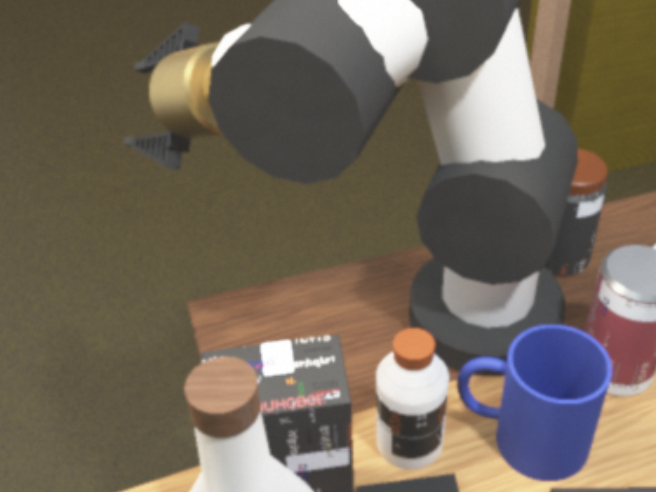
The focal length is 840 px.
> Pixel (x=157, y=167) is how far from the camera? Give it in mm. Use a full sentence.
In this image, the depth of pixel (x=157, y=167) is roughly 2340 millimetres.
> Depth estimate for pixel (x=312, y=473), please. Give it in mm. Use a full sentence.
The camera is separated from pixel (x=312, y=473) by 572 millimetres.
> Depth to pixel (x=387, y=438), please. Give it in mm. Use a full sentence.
In camera coordinates, pixel (x=387, y=438) has a depth of 656 millimetres.
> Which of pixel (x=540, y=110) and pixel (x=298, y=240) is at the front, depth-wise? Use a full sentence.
Between pixel (x=540, y=110) and pixel (x=298, y=240), the one that comes first in depth is pixel (x=540, y=110).
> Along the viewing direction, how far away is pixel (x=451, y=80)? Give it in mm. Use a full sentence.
The depth of pixel (x=451, y=80) is 587 millimetres.
